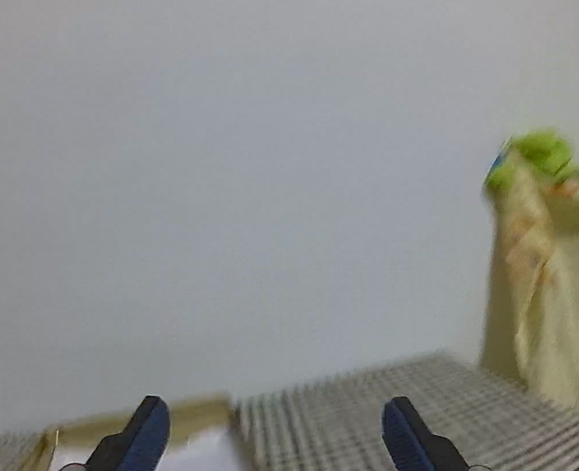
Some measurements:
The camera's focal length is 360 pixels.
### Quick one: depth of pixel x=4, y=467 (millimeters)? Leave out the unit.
238

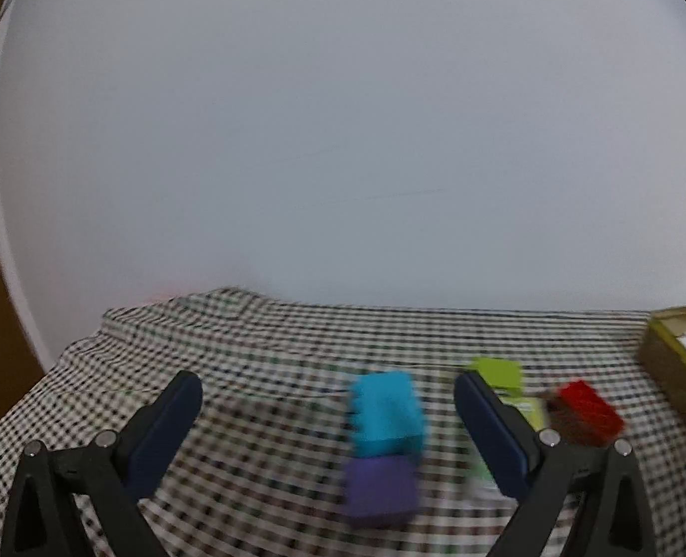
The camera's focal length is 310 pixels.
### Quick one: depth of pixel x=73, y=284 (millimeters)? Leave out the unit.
528

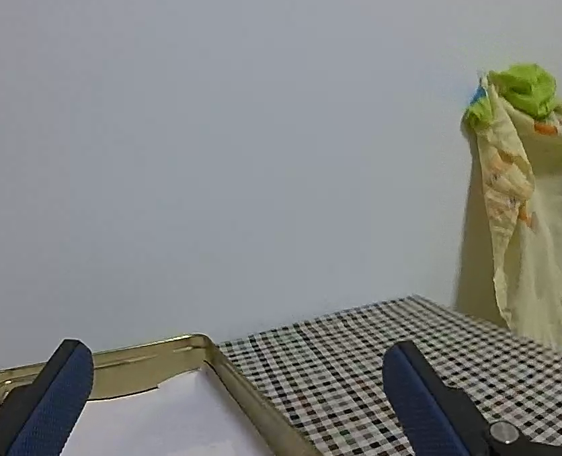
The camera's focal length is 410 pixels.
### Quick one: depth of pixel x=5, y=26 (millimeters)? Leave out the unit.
322

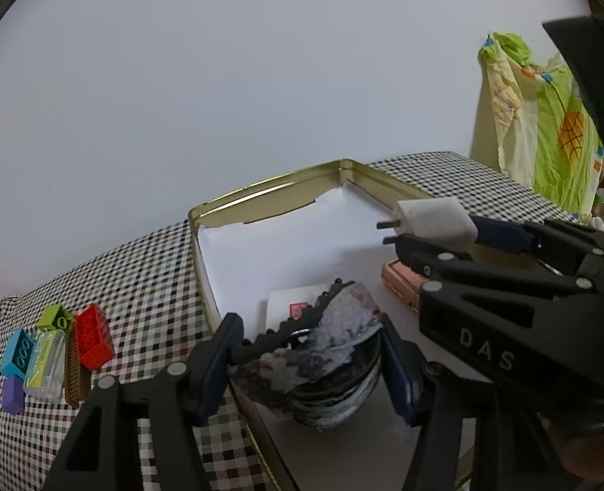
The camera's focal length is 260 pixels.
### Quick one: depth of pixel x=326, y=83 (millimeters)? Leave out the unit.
321

